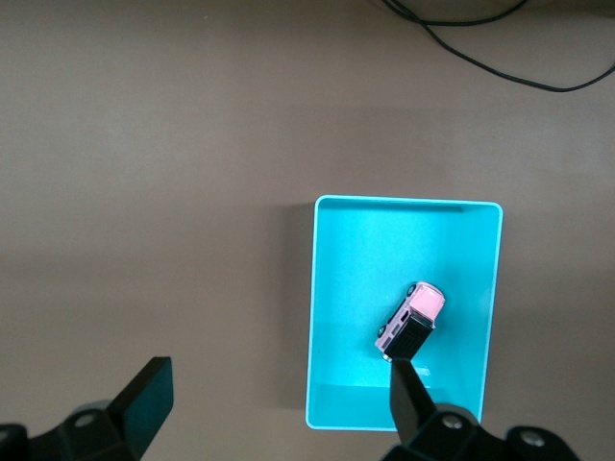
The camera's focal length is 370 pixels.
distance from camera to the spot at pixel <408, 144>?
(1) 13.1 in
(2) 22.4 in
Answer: 2
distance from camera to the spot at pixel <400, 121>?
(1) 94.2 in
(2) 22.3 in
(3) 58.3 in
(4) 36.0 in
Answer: 2
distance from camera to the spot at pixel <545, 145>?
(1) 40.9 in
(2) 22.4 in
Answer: 2
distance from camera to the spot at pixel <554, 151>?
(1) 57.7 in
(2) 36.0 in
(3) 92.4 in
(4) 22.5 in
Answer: 4
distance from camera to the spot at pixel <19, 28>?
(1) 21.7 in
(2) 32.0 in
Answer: 1
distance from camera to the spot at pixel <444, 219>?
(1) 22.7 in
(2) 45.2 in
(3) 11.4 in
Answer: 1
